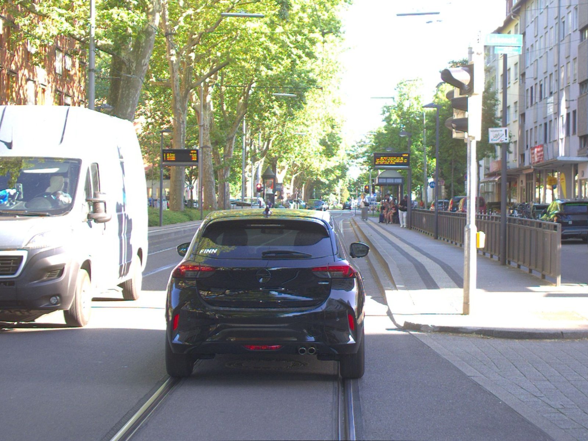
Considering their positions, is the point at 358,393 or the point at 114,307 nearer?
the point at 358,393

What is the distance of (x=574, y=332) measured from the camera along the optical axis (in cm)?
1371

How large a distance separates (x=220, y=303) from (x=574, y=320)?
23.2 feet

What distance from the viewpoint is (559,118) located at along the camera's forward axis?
75966 millimetres

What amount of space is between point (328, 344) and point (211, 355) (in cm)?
93

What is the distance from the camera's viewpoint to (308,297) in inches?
394

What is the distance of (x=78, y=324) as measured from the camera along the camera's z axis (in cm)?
1513

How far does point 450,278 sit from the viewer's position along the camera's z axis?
841 inches

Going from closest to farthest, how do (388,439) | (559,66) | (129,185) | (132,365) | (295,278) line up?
1. (388,439)
2. (295,278)
3. (132,365)
4. (129,185)
5. (559,66)

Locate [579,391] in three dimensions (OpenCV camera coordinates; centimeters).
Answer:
(232, 139, 1023)

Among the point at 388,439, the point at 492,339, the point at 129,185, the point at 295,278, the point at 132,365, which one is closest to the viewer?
the point at 388,439

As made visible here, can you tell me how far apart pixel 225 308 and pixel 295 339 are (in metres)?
0.62

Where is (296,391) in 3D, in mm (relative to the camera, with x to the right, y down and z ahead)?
(24, 1368, 10115)

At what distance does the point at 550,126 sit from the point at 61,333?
68529 mm

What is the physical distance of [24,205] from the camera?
14944 mm

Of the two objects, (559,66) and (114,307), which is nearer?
(114,307)

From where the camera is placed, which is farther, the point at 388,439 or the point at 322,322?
the point at 322,322

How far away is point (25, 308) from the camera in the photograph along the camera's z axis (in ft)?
46.6

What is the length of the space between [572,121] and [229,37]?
2038 cm

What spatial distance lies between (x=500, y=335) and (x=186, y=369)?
4716mm

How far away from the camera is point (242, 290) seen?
32.9 ft

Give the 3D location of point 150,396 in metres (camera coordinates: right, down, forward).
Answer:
(-1.12, 1.37, 9.90)

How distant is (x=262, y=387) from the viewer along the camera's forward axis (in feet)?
33.8
